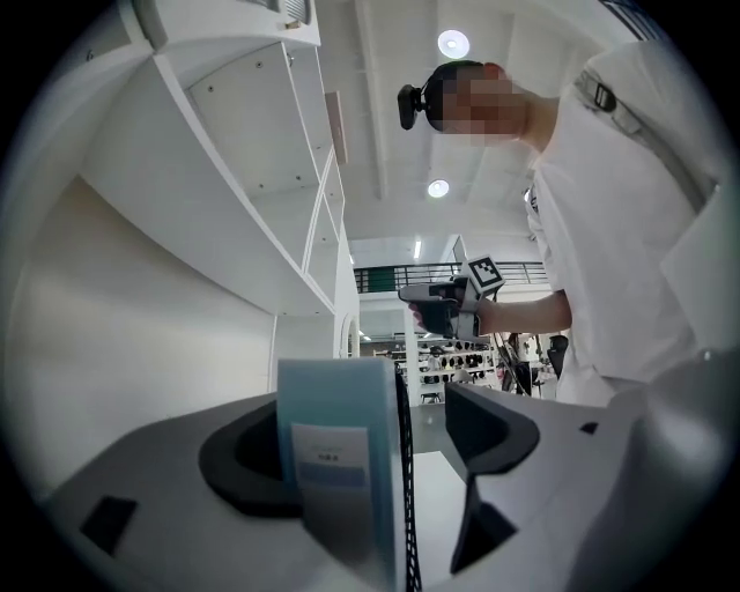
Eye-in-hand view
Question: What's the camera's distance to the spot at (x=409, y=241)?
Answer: 5.58 meters

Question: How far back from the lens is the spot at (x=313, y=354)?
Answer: 0.58 meters

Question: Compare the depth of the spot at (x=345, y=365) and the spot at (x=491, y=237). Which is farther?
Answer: The spot at (x=491, y=237)

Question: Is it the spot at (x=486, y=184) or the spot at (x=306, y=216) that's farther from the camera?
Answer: The spot at (x=486, y=184)

